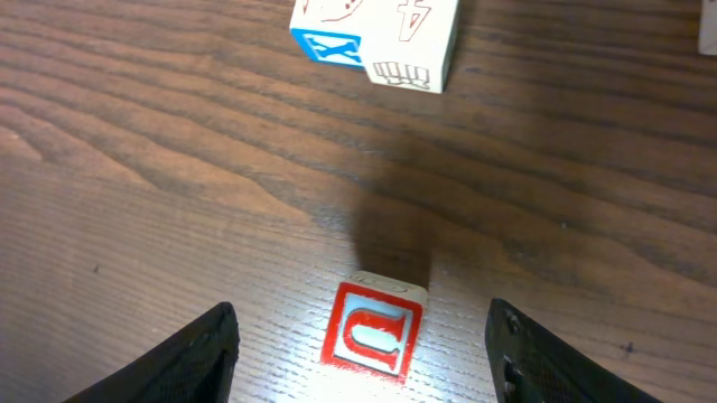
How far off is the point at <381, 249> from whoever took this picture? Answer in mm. 152
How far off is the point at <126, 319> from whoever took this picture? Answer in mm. 177
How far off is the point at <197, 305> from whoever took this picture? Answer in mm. 169
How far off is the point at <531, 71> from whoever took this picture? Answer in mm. 144
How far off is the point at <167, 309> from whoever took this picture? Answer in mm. 172
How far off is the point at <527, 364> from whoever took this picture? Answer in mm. 73
